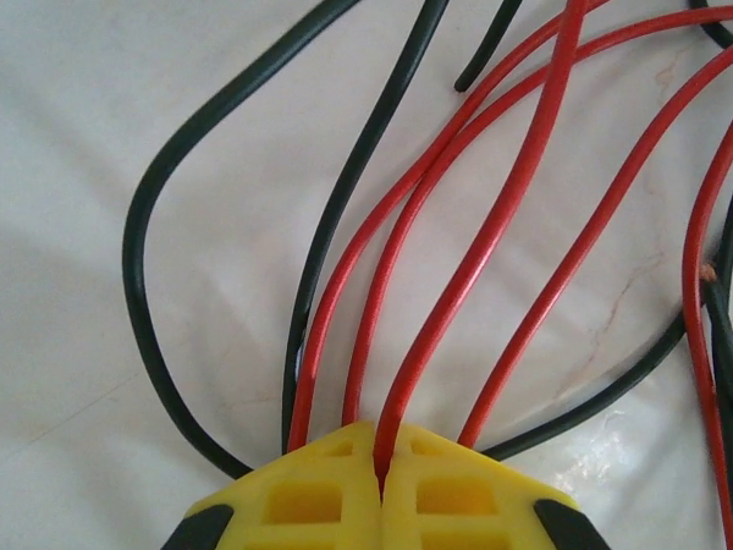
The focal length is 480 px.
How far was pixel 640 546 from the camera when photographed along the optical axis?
3.98 inches

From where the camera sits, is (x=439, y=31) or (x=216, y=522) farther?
(x=439, y=31)

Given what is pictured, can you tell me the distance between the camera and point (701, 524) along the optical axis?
103mm

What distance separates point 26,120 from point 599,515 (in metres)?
0.147

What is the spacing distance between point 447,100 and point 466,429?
0.072 meters

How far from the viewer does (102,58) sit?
0.104 meters

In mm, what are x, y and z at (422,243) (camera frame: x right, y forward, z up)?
(12, 105, 7)

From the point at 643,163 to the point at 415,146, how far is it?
5.3 cm

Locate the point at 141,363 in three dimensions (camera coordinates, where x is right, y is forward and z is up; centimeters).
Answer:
(-4.6, 9.8, -1.8)

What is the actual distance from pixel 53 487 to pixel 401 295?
0.078 m

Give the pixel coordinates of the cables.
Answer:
[503, 225]

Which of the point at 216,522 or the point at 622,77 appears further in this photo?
the point at 622,77

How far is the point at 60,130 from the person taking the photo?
10.1 cm

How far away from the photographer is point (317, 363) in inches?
3.83

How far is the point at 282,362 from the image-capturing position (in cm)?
10.0

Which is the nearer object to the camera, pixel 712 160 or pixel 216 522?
pixel 216 522

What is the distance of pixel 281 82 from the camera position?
106 mm

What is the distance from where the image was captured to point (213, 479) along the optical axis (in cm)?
9.6
